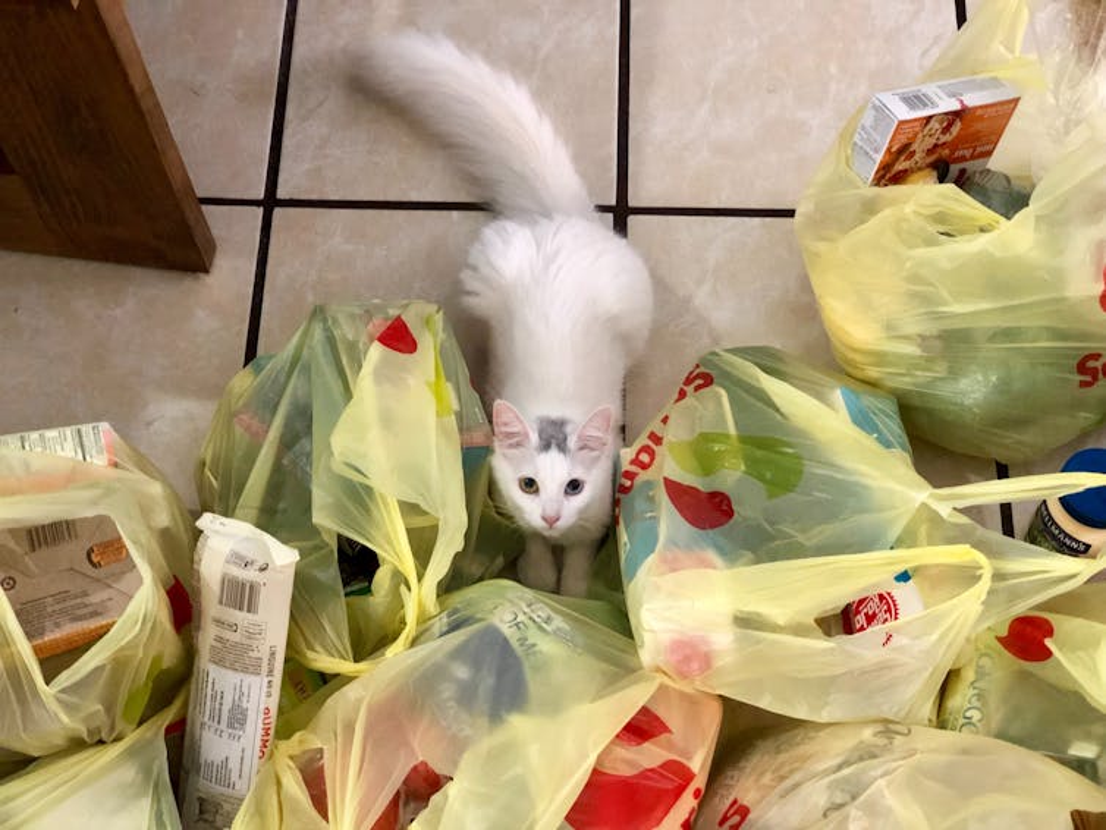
> distance from the white cat at (534, 301) to the box with orange label at (932, 131)? Answer in cm. Don't use digits.
Thirty-three centimetres
> the white cat, width
Answer in cm. Don't use digits.
Fourteen centimetres
> Give me the range from the camera to the white cat. Answer in cm. Don't use digits.
One hundred thirty centimetres
